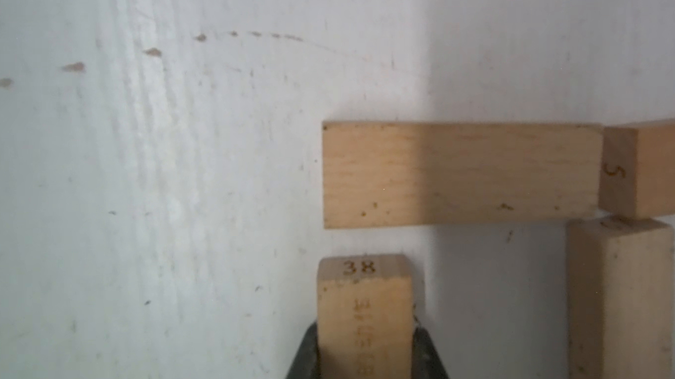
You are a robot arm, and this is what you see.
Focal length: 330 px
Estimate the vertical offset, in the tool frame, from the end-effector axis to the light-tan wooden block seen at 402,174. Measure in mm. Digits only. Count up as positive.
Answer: 48
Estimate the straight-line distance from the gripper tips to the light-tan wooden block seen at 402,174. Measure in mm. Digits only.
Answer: 50
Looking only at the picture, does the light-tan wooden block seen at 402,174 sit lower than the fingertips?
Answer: no
